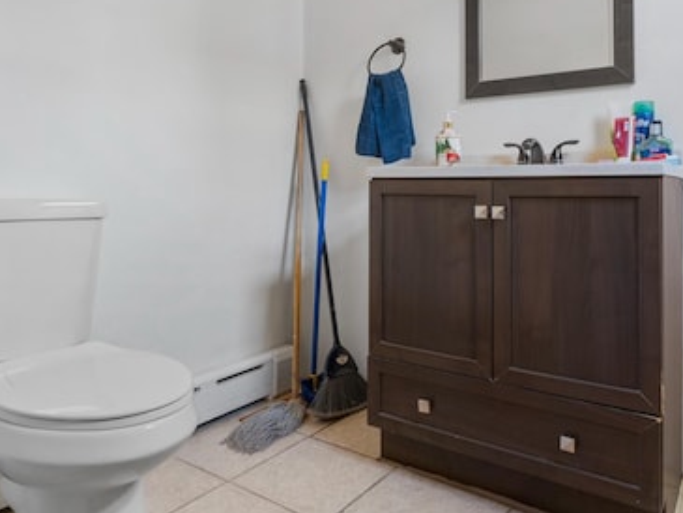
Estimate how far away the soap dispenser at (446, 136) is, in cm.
192.2
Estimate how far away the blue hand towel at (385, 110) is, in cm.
211.9
